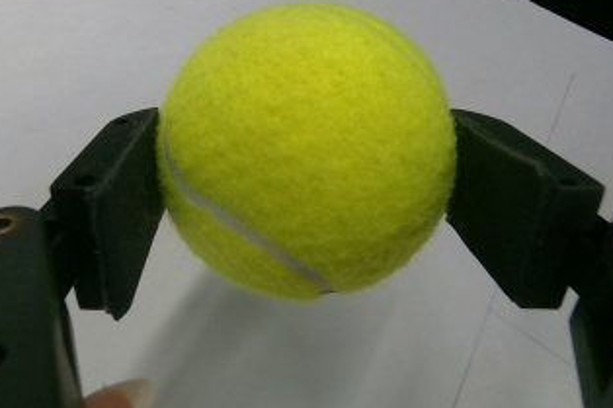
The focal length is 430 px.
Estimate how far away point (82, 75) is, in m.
0.202
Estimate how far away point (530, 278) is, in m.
0.079
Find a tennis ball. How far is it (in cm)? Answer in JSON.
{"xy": [307, 147], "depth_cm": 6.4}
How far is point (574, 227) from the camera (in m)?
0.074
